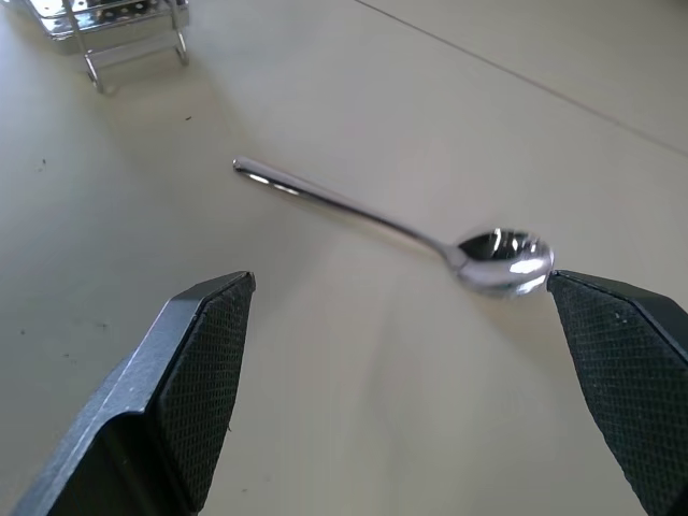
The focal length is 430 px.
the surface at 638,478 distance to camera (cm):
7.1
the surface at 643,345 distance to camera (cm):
7.0
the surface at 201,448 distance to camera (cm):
6.9
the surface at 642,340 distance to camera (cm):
7.0
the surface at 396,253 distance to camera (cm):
22.2
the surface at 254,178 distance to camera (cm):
23.0
